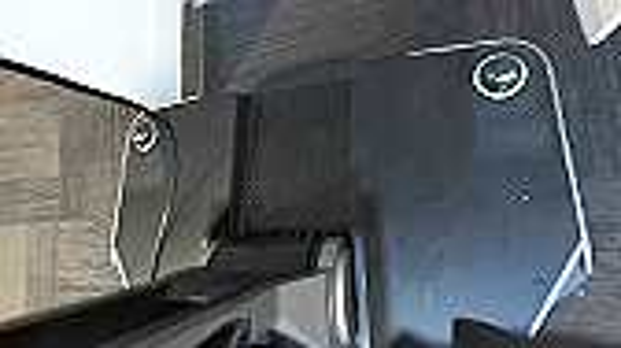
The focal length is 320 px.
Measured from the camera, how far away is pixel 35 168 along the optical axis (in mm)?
1068

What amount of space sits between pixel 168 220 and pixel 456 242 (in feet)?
1.38

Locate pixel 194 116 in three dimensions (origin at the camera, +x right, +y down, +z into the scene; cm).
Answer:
(-18.2, -10.3, 54.8)

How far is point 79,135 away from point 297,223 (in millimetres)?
903

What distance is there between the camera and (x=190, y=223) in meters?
0.50

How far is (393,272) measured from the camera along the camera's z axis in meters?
0.39

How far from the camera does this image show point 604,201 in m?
0.55

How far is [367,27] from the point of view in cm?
73.1

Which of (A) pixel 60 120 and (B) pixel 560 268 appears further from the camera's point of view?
(A) pixel 60 120

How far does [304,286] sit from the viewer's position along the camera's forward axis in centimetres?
28.4

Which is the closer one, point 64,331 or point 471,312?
point 64,331

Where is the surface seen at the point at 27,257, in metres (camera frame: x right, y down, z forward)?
(-0.890, 0.260, 1.041)

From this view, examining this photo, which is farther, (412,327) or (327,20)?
(327,20)

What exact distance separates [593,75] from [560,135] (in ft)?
1.15

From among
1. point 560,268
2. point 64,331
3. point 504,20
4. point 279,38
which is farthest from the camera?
point 279,38

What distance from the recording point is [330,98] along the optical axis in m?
0.51

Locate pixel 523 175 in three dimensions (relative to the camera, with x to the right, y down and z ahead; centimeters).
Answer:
(24.8, -0.1, 35.9)

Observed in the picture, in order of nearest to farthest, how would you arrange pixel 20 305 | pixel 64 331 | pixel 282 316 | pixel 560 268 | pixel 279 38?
pixel 64 331, pixel 282 316, pixel 560 268, pixel 279 38, pixel 20 305

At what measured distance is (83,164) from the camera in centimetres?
99.0

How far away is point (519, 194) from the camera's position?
0.36 meters

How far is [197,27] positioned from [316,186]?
0.68 meters

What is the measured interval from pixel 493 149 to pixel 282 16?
0.63 metres

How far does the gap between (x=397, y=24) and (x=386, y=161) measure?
0.44m
